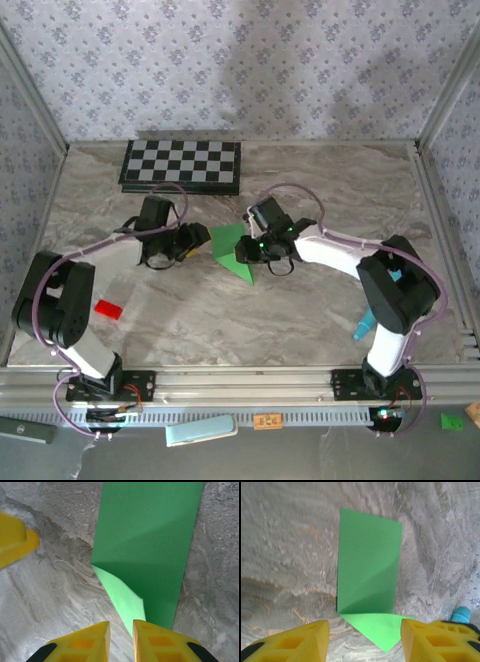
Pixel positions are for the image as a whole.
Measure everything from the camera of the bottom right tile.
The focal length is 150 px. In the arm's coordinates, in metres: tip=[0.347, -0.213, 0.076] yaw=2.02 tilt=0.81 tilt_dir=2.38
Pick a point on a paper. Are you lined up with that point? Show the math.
Paper: at (367, 568)
Spot straight below the gripper: (319, 602)
Gap right in the image ≈ 0.062 m
Gap up in the image ≈ 0.025 m
Image right, in the arm's axes = (cos(yaw), sin(yaw)) = (cos(2.02), sin(2.02)) = (-0.434, 0.901)
Image up, in the arm's axes = (-sin(yaw), cos(yaw)) = (-0.901, -0.434)
Move = gap right × image right + gap up × image up = 0.062 × (-0.434, 0.901) + 0.025 × (-0.901, -0.434) = (-0.049, 0.045) m
Goal = tip + move = (0.347, -0.213) + (-0.049, 0.045) = (0.298, -0.168) m
Distance to move = √((-0.049)² + 0.045²) = 0.067 m
Lined up (within 0.02 m)? 0.067 ≥ 0.02, so no
